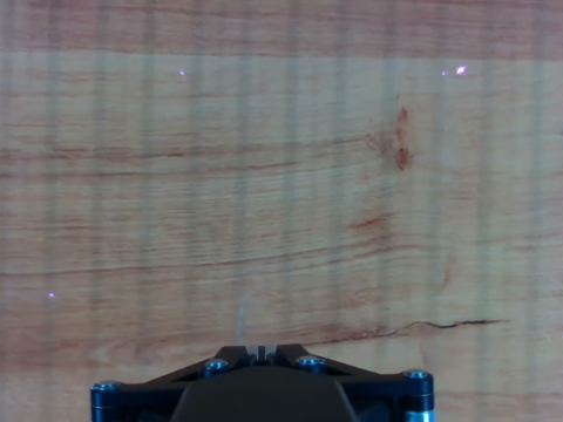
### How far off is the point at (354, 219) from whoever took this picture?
44.2 cm or so.

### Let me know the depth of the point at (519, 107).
44.3 cm, roughly.

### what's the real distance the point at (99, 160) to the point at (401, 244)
26.3 cm

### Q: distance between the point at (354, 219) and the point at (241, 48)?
Close to 17.2 cm.

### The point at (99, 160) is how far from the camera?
The depth is 44.3 cm.

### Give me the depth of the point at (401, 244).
Looks like 44.2 cm.

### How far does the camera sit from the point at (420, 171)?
Roughly 44.3 cm from the viewpoint.

